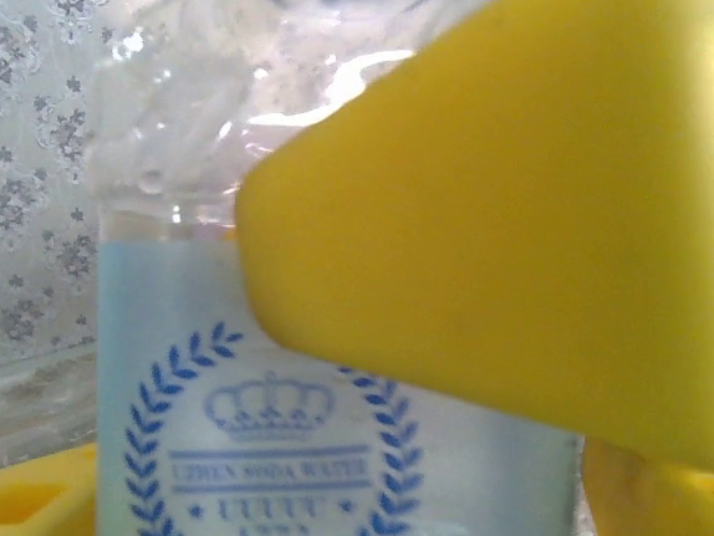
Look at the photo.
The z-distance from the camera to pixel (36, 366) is 50.4 centimeters.
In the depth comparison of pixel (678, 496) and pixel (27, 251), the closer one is pixel (678, 496).
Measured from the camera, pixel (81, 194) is 49.8 centimeters away.
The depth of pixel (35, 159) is 45.4 centimeters.
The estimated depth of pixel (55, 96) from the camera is 44.3 centimeters.
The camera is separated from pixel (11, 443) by 42.2 centimeters.
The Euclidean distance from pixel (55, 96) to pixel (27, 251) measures 15.4 centimeters.
